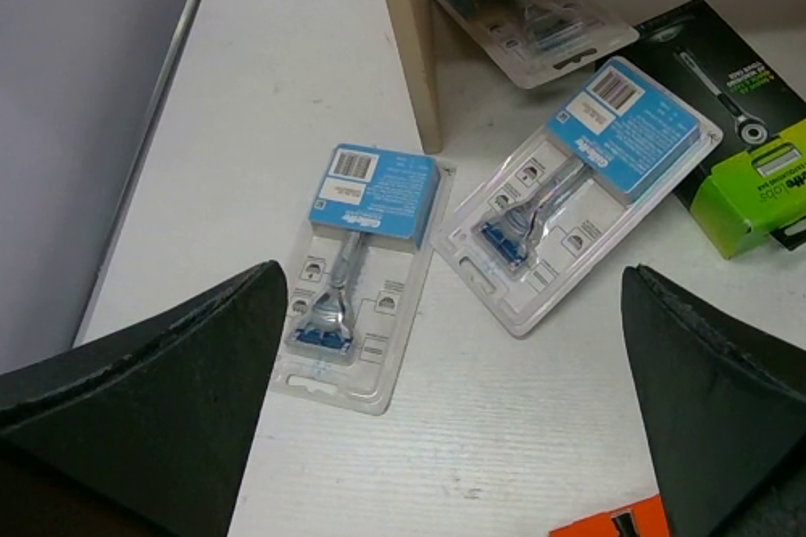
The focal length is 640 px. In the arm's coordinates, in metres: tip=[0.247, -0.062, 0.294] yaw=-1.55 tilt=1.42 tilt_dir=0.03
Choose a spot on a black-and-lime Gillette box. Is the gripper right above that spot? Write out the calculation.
Black-and-lime Gillette box: at (779, 166)
Where the gripper would land: (499, 461)
Error right in the picture ≈ 0.190 m
Error up in the picture ≈ 0.176 m
Picture right, in the arm's axes = (cos(yaw), sin(yaw)) = (cos(-1.55), sin(-1.55)) = (0.021, -1.000)
Picture up, in the arm's axes = (-sin(yaw), cos(yaw)) = (1.000, 0.021)
Move = error right * picture right + error up * picture up = 0.190 * (0.021, -1.000) + 0.176 * (1.000, 0.021) = (0.180, -0.186) m
Target = tip + move = (0.247, -0.062) + (0.180, -0.186) = (0.427, -0.248) m
Distance to move = sqrt(0.180^2 + (-0.186)^2) = 0.259 m
Lined up (within 0.02 m)? 0.259 >= 0.02, so no
